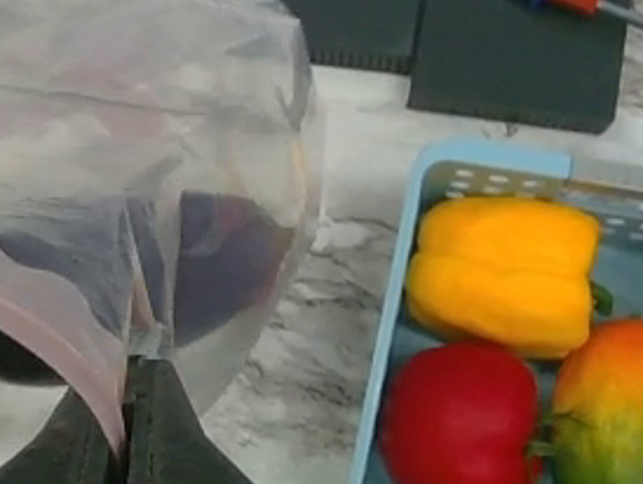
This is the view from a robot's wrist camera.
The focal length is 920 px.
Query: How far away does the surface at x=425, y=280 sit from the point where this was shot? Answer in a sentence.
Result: The surface at x=425, y=280 appears at a camera distance of 43.1 cm.
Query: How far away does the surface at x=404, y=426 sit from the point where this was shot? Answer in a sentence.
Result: The surface at x=404, y=426 appears at a camera distance of 40.9 cm.
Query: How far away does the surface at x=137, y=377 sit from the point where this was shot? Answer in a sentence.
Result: The surface at x=137, y=377 appears at a camera distance of 12.9 cm.
